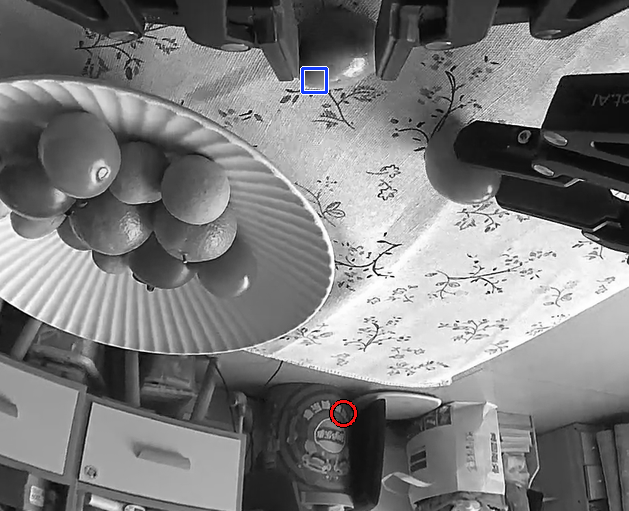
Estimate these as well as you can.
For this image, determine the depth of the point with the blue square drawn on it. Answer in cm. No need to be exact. 16
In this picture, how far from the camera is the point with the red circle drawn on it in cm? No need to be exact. 137
